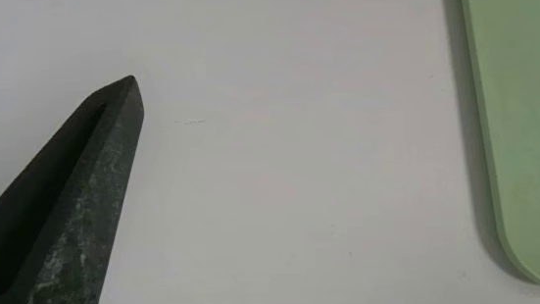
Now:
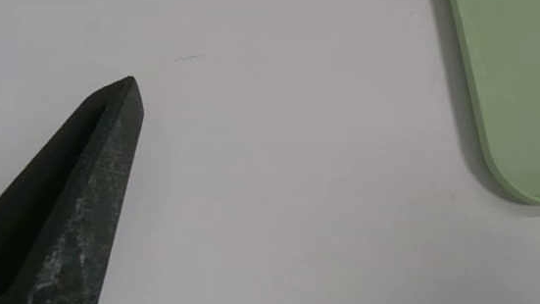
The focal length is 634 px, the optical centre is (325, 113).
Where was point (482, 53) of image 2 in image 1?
[501, 119]
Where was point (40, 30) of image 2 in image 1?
[46, 86]
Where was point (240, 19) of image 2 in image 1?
[253, 77]
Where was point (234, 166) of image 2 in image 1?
[240, 235]
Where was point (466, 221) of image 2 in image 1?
[476, 298]
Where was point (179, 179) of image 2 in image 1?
[183, 249]
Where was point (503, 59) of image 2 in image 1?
[522, 125]
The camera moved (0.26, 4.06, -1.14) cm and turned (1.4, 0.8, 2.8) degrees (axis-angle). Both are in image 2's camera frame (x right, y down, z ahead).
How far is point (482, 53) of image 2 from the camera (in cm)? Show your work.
Match in image 1: (501, 119)
Lens distortion: small
Corrected for the turn = (501, 119) rotated by (-1.4, -0.8, -2.8) degrees = (492, 126)
Shift in y = 126 - 53 = 73 px
Pixels from centre = 126 - 113 = 13 px
Depth = (focal length × move down - pixels from centre × move ahead) / shift = (634 × 4.06 - 13 × (-1.14)) / 73 = (2574.04 - (-14.82)) / 73 = 2588.86 / 73 = 35.5 cm
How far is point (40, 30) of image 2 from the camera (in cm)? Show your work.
Match in image 1: (46, 86)
Lens distortion: small
Corrected for the turn = (46, 86) rotated by (-1.4, -0.8, -2.8) degrees = (35, 115)
Shift in y = 115 - 30 = 85 px
Pixels from centre = 115 - 113 = 2 px
Depth = (focal length × move down - pixels from centre × move ahead) / shift = (634 × 4.06 - 2 × (-1.14)) / 85 = (2574.04 - (-2.28)) / 85 = 2576.32 / 85 = 30.3 cm
